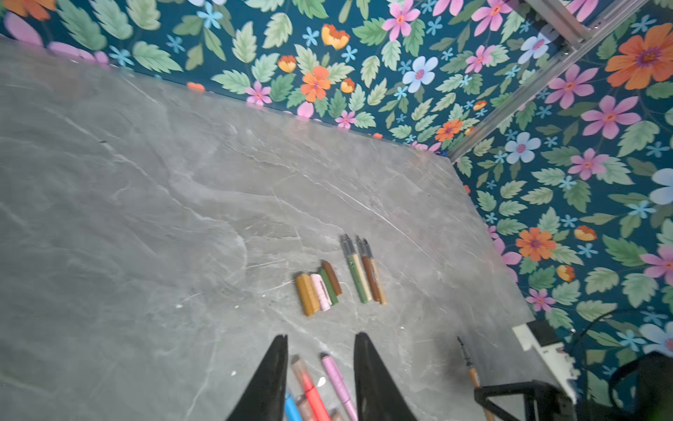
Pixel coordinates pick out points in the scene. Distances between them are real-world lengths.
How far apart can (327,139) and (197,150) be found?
12.08 inches

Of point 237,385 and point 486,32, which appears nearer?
point 237,385

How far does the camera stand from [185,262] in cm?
32.9

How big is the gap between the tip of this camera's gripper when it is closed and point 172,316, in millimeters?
281

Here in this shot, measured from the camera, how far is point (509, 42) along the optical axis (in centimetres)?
57.8

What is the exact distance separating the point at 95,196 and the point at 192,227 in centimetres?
12.6

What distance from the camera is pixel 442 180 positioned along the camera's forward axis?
757 mm

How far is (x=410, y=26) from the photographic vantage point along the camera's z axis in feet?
1.663

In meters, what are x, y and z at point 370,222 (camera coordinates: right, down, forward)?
(0.105, 0.018, 0.522)

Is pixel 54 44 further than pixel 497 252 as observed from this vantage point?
No

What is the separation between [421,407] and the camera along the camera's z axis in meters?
0.371

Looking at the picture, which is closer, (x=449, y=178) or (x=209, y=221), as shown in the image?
(x=209, y=221)

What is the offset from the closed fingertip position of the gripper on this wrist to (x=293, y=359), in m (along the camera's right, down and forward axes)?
(-0.039, 0.139, 0.233)

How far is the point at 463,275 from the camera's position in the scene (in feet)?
1.867

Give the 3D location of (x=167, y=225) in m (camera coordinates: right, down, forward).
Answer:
(-0.225, 0.016, 0.342)

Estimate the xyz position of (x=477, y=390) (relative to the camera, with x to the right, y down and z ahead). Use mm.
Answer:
(233, 248, 352)

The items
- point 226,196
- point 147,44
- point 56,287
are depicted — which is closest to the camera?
point 56,287

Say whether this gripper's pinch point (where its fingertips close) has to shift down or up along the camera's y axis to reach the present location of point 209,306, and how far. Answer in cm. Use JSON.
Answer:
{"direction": "down", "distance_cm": 6.5}

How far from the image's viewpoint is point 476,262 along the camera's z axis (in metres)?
0.619

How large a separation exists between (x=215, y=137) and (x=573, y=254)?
35.40 inches

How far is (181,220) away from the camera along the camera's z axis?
35.4cm

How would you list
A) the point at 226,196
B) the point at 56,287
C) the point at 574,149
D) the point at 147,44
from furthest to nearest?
the point at 574,149 → the point at 147,44 → the point at 226,196 → the point at 56,287

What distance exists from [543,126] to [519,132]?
0.055 meters

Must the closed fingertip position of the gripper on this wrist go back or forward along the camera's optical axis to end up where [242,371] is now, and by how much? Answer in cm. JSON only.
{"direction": "forward", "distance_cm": 20.2}

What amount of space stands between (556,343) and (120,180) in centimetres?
65.3

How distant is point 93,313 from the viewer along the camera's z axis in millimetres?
265

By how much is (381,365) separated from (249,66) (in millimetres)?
575
